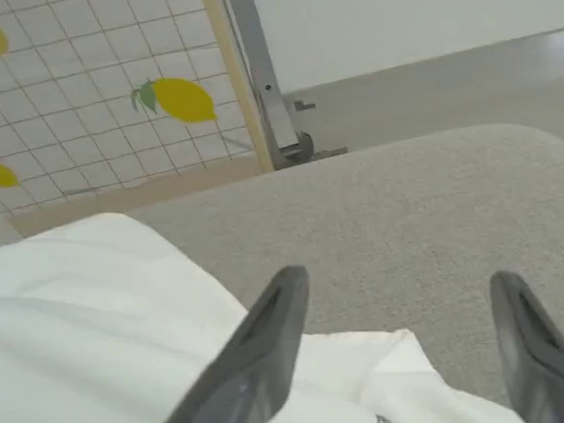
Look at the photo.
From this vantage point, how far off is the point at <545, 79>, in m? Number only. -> 1.005
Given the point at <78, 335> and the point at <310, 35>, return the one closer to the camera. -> point at <78, 335>
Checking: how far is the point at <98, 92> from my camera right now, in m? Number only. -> 0.813
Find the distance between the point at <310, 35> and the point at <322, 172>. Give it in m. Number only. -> 0.678
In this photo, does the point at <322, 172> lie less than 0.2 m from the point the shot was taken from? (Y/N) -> N
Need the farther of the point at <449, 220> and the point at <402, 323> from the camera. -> point at <449, 220>
